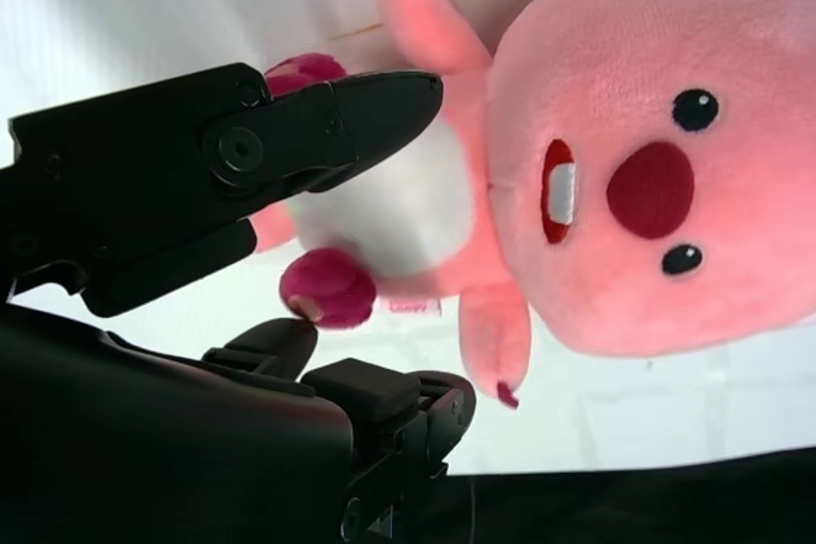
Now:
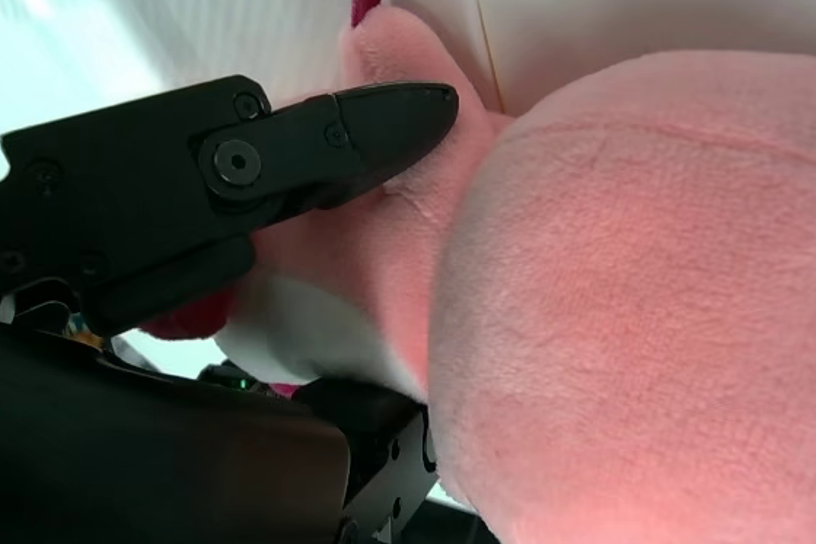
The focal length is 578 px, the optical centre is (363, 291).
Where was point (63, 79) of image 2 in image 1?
hidden
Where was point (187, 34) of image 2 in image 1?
hidden
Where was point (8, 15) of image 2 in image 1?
hidden
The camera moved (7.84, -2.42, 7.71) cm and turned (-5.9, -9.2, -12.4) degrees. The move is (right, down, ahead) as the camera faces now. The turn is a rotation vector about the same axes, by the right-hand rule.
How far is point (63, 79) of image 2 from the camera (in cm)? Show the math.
Match in image 1: hidden, so can't triangulate
Depth ≈ 22.0 cm
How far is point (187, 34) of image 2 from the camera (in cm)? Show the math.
Match in image 1: hidden, so can't triangulate
Depth ≈ 17.5 cm
